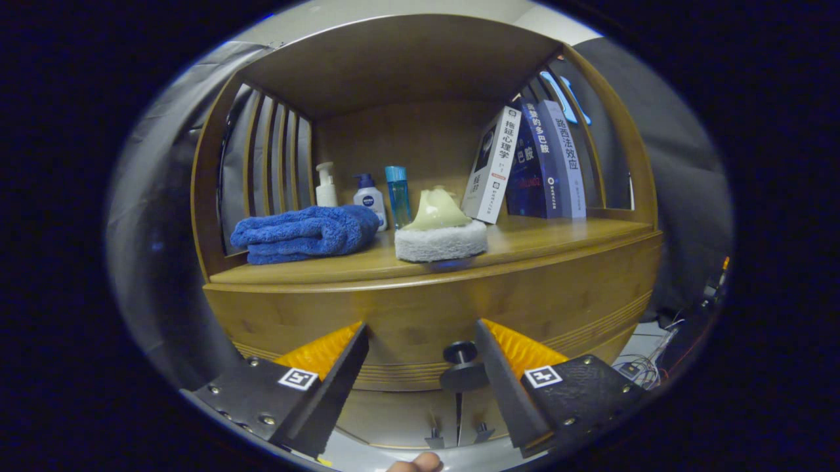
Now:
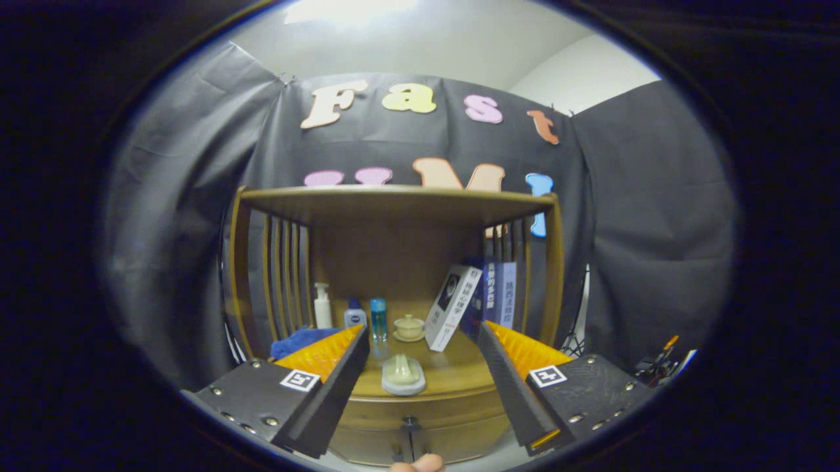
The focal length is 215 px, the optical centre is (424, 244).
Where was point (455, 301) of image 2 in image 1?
[497, 147]
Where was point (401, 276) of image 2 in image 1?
[425, 151]
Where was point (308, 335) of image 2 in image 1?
[297, 215]
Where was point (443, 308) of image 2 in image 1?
[484, 165]
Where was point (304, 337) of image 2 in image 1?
[290, 217]
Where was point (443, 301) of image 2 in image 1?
[482, 160]
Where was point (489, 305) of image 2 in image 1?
[544, 149]
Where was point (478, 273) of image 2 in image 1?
[516, 112]
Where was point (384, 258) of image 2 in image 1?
[400, 133]
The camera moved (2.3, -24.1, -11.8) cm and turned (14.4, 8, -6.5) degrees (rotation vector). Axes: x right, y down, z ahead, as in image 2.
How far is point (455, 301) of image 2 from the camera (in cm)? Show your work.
In image 1: (497, 147)
Lens distortion: too large to triangulate
Depth by eye ~ 46.3 cm
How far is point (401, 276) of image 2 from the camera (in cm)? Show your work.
In image 1: (425, 151)
Lens distortion: too large to triangulate
Depth by eye ~ 62.6 cm
